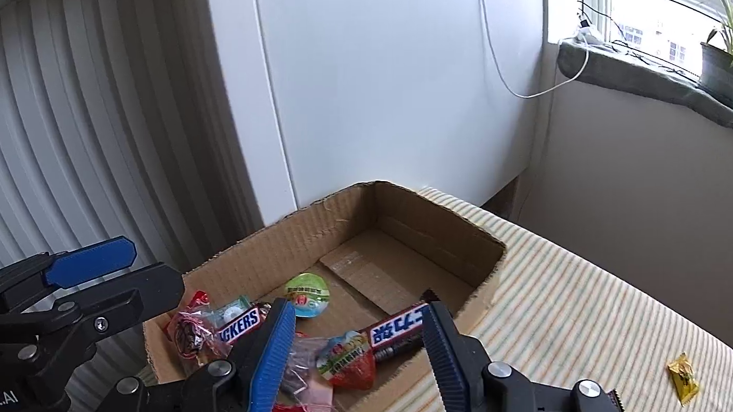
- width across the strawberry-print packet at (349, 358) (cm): 4.1
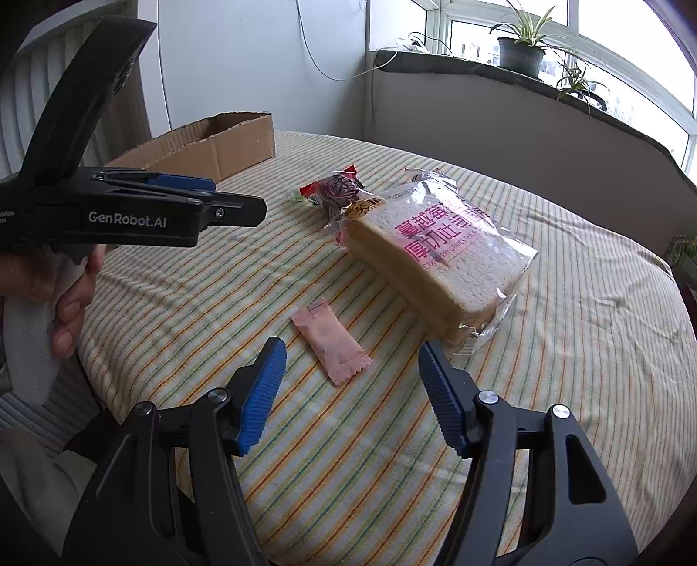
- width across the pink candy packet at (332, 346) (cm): 2.0
